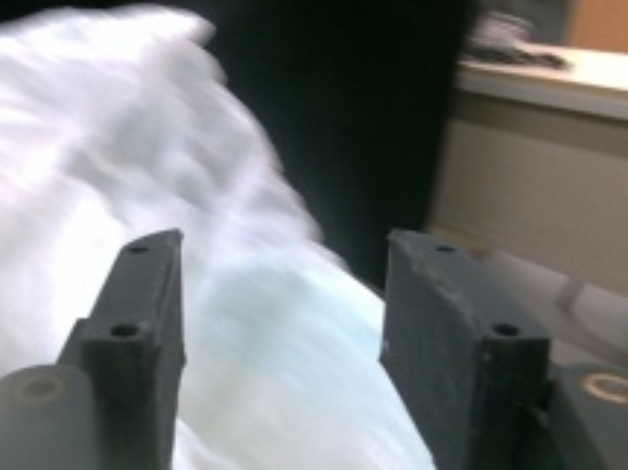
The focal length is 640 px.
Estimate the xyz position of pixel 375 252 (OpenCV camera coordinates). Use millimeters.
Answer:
(156, 47, 1723)

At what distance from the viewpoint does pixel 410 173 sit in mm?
1596

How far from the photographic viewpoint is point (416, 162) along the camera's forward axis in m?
1.582

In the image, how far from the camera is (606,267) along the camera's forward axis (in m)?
1.676

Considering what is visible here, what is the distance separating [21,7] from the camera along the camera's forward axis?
1.156m

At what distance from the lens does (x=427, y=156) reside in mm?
1561

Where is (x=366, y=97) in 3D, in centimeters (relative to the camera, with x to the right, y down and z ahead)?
(12.2, -33.5, 158.3)

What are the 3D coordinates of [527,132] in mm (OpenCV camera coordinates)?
(541, -263, 1724)

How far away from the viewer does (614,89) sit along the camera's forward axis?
5.121 ft

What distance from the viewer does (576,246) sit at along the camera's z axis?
1.719m

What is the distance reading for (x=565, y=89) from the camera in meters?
1.625

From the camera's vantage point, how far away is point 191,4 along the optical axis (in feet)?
4.798
